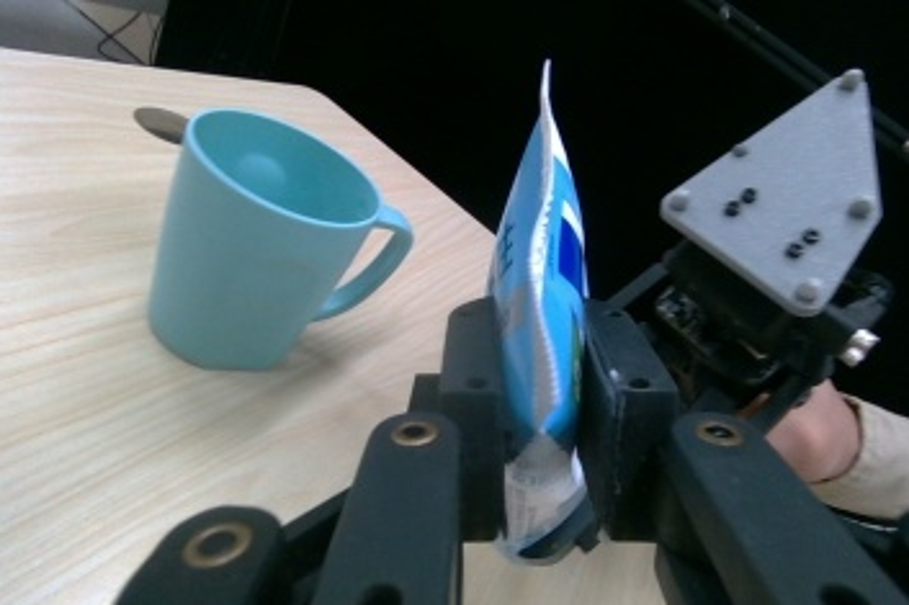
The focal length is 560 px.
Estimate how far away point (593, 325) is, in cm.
9.3
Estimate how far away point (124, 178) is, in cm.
33.9
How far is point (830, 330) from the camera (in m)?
0.160
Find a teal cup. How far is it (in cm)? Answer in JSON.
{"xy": [279, 209], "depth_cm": 21.7}
